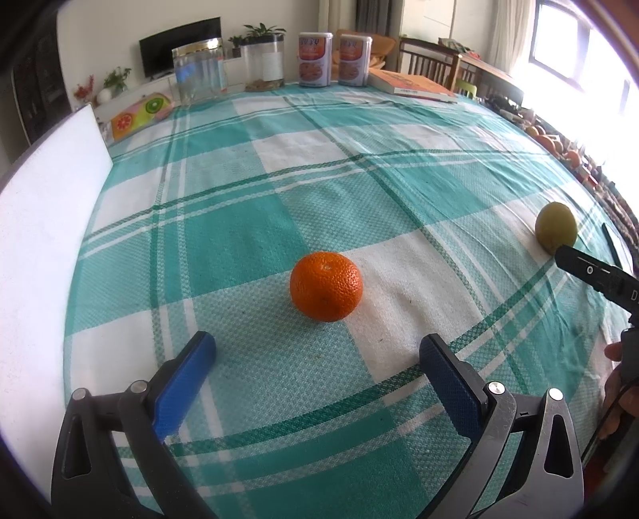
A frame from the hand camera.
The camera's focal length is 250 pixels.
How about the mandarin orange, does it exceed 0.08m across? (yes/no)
No.
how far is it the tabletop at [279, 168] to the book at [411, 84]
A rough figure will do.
0.43m.
